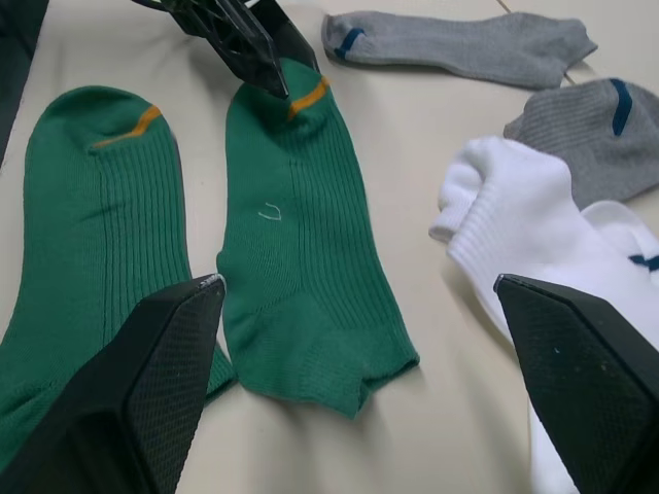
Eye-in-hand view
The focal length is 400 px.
- how far away is point (574, 359) from the camera in this shot
Answer in centimeters.
- 7.2 cm.
- How much more remote from the camera is point (234, 15) than point (330, 422)? Answer in centimeters.
- 6.3 cm.
- I'd like the distance from the camera to point (511, 65). Answer in centimeters.
- 29.7 cm.
- Which has the lower depth value, point (569, 380) or point (440, 468)?
- Point (569, 380).
- What's the distance from my viewpoint to point (451, 408)? Answer in centimeters.
- 16.7 cm.
